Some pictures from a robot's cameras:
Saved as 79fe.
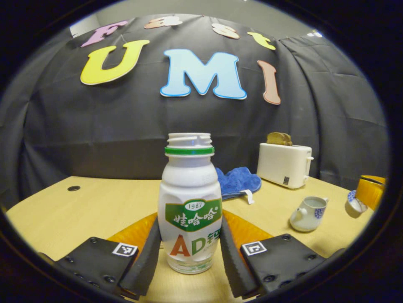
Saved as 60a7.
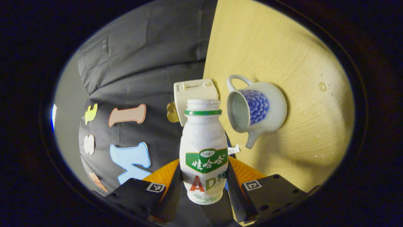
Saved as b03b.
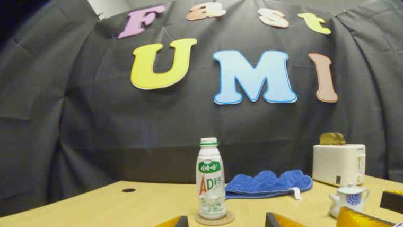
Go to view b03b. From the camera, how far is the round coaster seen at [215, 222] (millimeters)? The depth of the round coaster seen at [215, 222] is 291 mm.
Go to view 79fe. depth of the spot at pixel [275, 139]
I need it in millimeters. The distance from the camera to the spot at pixel [275, 139] is 509 mm.
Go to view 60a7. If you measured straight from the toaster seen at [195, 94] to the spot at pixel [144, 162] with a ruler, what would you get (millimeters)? As the crow flies, the toaster seen at [195, 94] to the spot at pixel [144, 162] is 470 mm.
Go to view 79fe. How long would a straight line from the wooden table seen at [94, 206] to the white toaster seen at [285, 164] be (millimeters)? The white toaster seen at [285, 164] lies at a distance from the wooden table seen at [94, 206] of about 653 mm.
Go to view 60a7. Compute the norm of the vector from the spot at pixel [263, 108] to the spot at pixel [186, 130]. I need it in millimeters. From the spot at pixel [263, 108] to the spot at pixel [186, 130] it is 89 mm.
